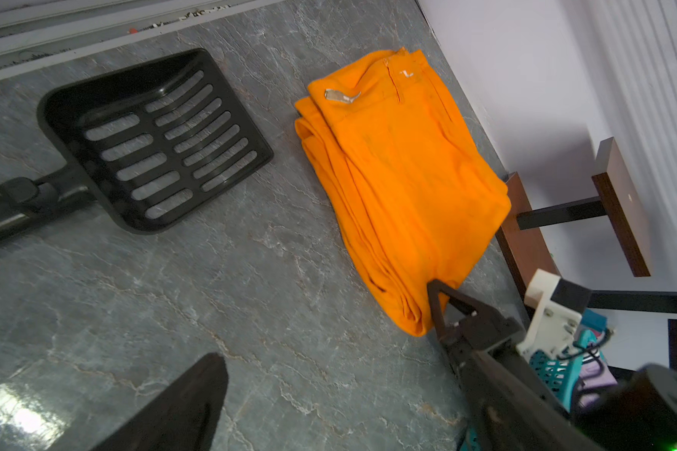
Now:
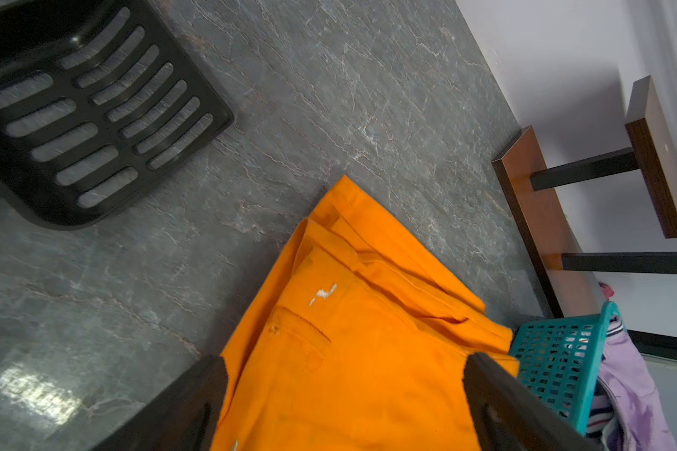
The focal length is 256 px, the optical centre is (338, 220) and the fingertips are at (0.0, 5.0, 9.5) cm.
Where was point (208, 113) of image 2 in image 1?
[253, 150]
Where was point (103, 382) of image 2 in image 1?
[149, 366]
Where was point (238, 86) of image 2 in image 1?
[273, 129]
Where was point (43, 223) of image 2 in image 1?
[127, 227]
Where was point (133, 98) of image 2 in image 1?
[195, 136]
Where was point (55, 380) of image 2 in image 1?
[113, 360]
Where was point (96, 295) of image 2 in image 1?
[151, 291]
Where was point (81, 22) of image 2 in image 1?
[168, 79]
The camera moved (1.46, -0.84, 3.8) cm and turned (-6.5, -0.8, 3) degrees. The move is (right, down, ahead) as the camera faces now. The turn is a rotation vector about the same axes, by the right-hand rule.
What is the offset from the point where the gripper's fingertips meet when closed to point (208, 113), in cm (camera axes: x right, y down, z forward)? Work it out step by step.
Match in image 1: (253, 150)
Lens distortion: small
Without the rotation = (253, 150) rotated by (6.5, 0.8, -3) degrees = (249, 123)
Parallax in x = 249 − 208 = 41 px
Pixels from centre = 249 − 338 = -89 px
Depth = (focal length × move right − pixels from centre × move ahead) ÷ parallax = (256 × 1.46 − (-89) × 3.8) ÷ 41 = (373.76 − (-338.2)) ÷ 41 = 711.96 ÷ 41 = 17.4 cm
Right of the camera ≈ -8.9 cm
Down from the camera ≈ -6.9 cm
Offset = (right, down, depth) − fingertips = (-8.9, -6.9, 17.4) − (0.0, 5.0, 9.5) = (-8.9, -11.9, 7.9) cm
If I closed now, would that point be between the fingertips? no
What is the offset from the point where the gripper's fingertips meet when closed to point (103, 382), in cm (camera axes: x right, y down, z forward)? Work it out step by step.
Match in image 1: (149, 366)
Lens distortion: small
Without the rotation = (149, 366) rotated by (6.5, 0.8, -3) degrees = (172, 337)
Parallax in x = 172 − 103 = 69 px
Pixels from centre = 172 − 338 = -166 px
Depth = (focal length × move right − pixels from centre × move ahead) ÷ parallax = (256 × 1.46 − (-166) × 3.8) ÷ 69 = (373.76 − (-630.8)) ÷ 69 = 1004.56 ÷ 69 = 14.6 cm
Right of the camera ≈ -13.5 cm
Down from the camera ≈ 8.7 cm
Offset = (right, down, depth) − fingertips = (-13.5, 8.7, 14.6) − (0.0, 5.0, 9.5) = (-13.5, 3.7, 5.1) cm
If I closed now, would that point be between the fingertips? no
